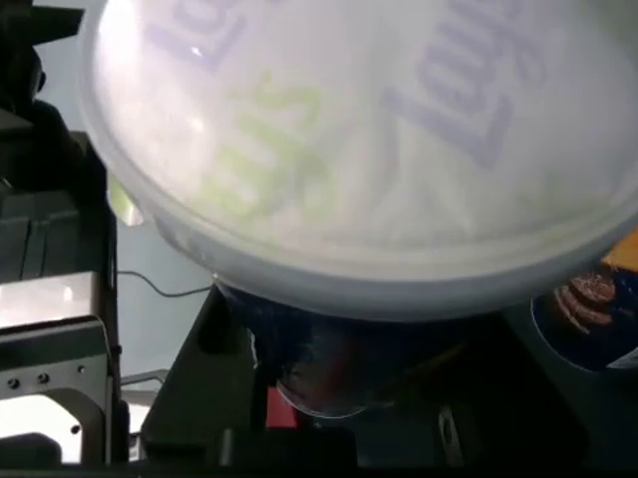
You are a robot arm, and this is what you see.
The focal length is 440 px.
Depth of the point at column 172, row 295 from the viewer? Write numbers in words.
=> One hundred twenty-nine centimetres.
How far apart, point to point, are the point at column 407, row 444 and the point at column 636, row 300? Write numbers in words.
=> Thirteen centimetres.
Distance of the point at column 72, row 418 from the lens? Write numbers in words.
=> Thirty-seven centimetres.
